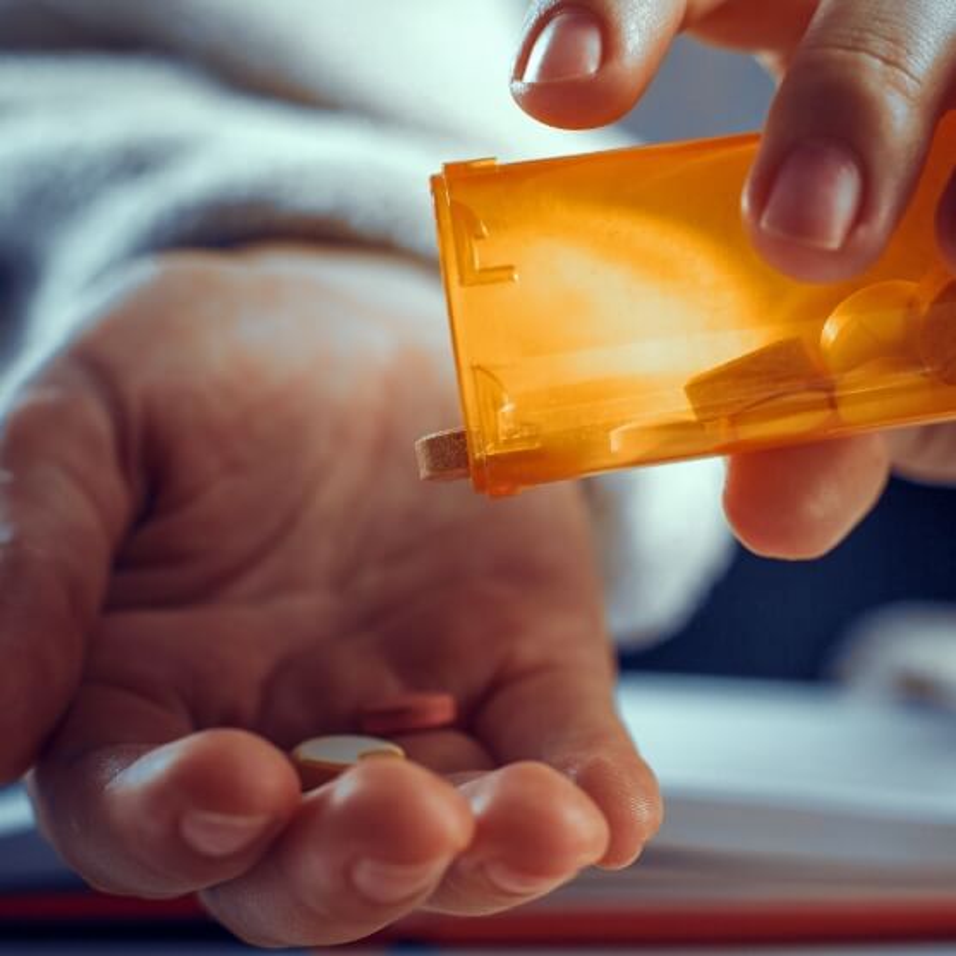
In this image, the depth of the round pill at x=337, y=756 is roughly 20.6 cm.
Relative to the camera, the tan pill at x=756, y=380 sits at a depth of 20.4 cm.
The distance of the tan pill at x=756, y=380 from the round pill at x=337, y=756 is about 6.2 cm.
The estimated length of the tan pill at x=756, y=380 is 1.5 cm.
